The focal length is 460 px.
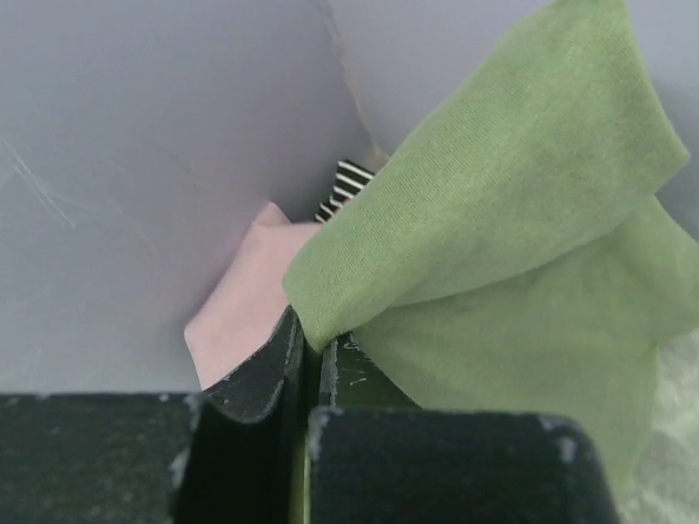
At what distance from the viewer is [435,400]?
0.512ft

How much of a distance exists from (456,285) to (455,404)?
0.046 m

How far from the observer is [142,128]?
7.67 inches

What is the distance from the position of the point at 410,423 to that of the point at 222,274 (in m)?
0.274

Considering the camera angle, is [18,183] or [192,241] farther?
[192,241]

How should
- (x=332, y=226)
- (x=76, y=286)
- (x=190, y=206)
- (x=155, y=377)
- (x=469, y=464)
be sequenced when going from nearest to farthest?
(x=469, y=464)
(x=332, y=226)
(x=76, y=286)
(x=190, y=206)
(x=155, y=377)

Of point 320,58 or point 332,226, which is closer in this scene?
point 332,226

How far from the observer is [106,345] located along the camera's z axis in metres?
0.242

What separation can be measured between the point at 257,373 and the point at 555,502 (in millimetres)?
68

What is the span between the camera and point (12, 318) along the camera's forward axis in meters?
0.189

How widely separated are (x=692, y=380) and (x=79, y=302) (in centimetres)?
33.7

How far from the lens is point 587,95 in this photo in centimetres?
11.9

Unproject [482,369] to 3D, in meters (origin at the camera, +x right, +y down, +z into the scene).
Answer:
(0.048, 0.039, 0.167)

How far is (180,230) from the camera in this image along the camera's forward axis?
0.244 metres

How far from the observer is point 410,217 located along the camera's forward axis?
0.114 metres

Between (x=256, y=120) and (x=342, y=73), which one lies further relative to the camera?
(x=342, y=73)

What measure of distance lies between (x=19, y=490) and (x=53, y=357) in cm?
22.5

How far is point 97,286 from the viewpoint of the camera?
217 mm

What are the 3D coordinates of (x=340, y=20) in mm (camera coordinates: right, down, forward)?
(-5, -129, 246)

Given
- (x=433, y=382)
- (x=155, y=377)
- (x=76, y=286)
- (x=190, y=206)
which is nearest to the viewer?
(x=433, y=382)

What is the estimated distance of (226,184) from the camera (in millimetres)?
257

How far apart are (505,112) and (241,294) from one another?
0.663ft

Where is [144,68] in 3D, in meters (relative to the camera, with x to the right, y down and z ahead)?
(-0.082, -0.077, 0.181)
